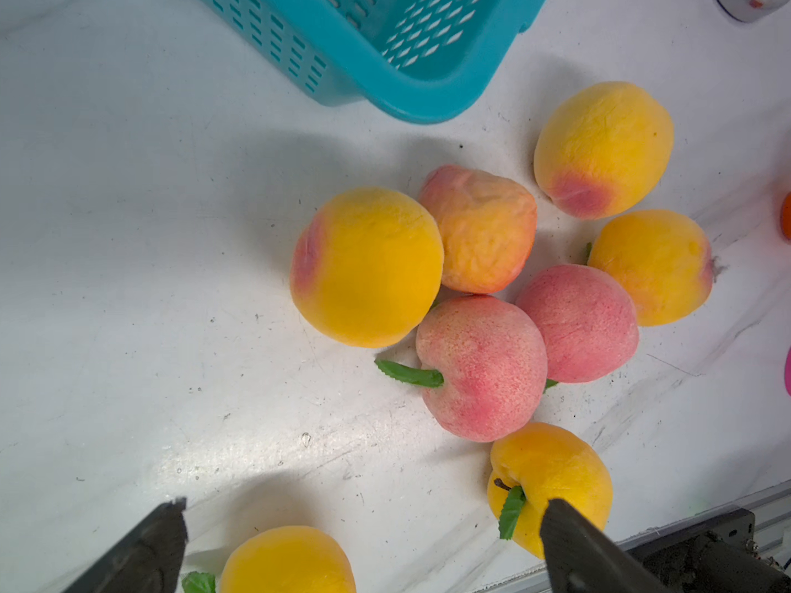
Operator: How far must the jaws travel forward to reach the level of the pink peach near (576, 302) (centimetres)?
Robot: 14.7 centimetres
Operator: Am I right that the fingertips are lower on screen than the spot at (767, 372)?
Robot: yes
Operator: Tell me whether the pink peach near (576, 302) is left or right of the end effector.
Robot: right
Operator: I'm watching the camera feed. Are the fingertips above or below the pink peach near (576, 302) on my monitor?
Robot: below
